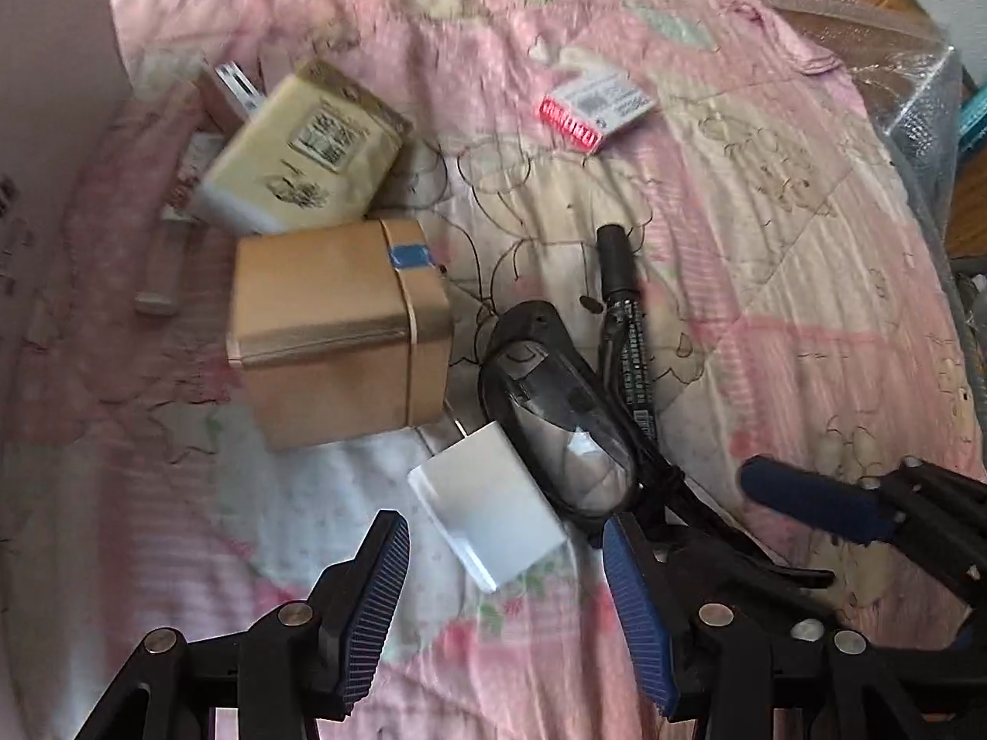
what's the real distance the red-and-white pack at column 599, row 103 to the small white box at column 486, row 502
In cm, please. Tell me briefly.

Approximately 20.3 cm.

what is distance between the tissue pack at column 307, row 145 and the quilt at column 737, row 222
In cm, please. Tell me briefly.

Around 22.9 cm, point to point.

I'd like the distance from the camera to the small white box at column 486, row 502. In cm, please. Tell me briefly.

Depth: 13.4 cm.

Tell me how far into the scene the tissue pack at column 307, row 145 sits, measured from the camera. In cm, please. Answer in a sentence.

It's 13.2 cm away.

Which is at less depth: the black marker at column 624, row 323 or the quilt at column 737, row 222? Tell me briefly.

The black marker, it seems.

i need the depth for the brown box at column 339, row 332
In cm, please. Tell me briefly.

10.3 cm, roughly.

